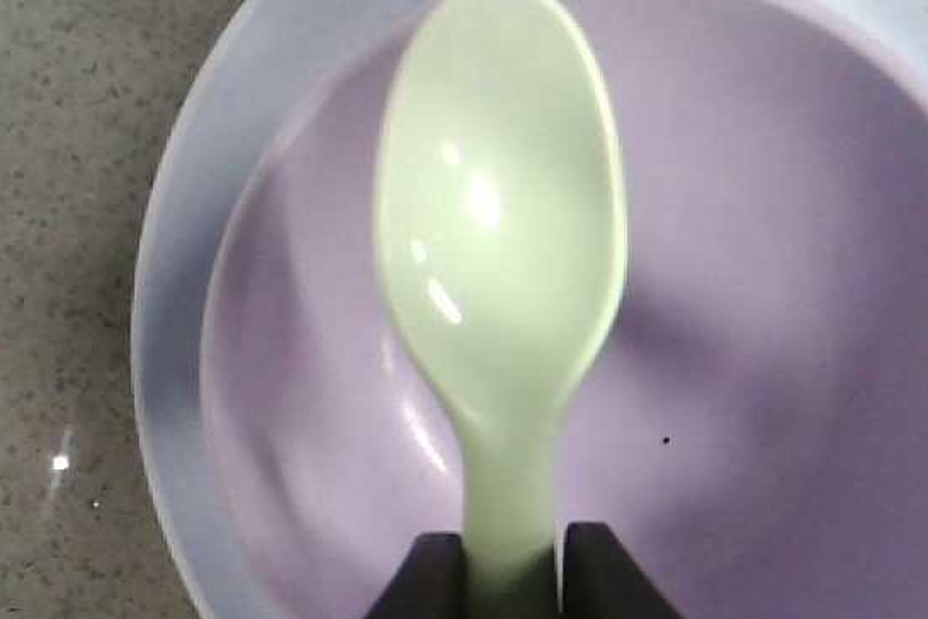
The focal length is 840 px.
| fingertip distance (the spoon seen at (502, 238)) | 2.0 inches |
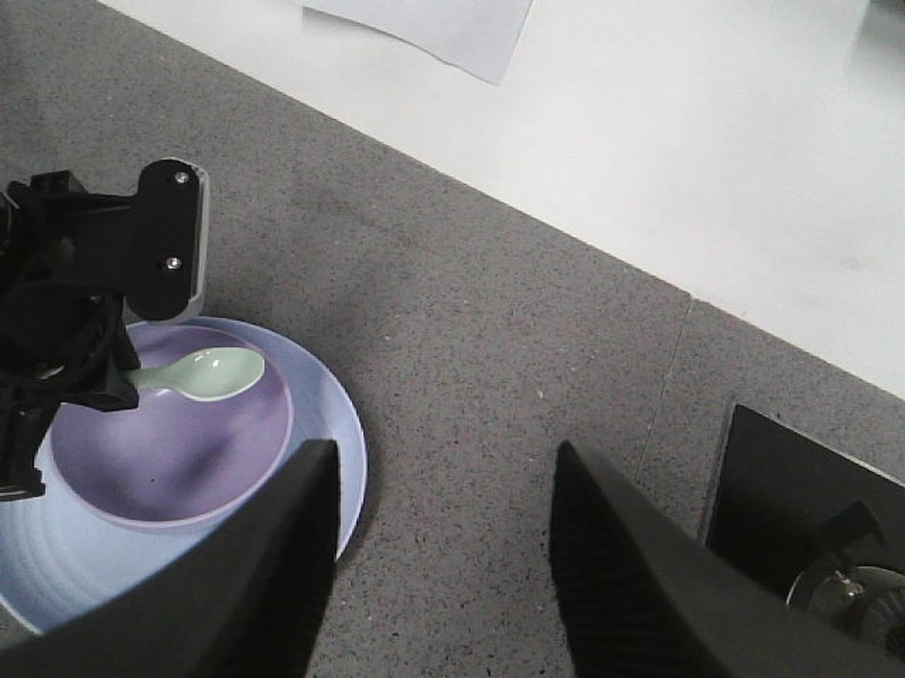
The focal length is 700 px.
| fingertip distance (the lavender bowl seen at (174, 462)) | 14.8 inches |
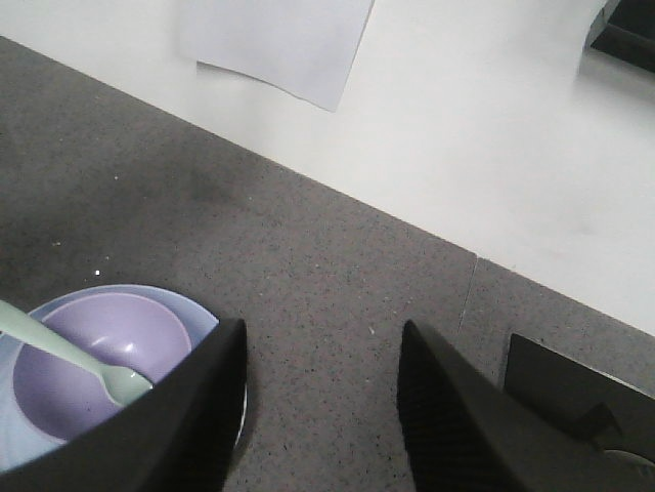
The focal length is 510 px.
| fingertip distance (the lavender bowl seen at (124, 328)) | 15.8 inches |
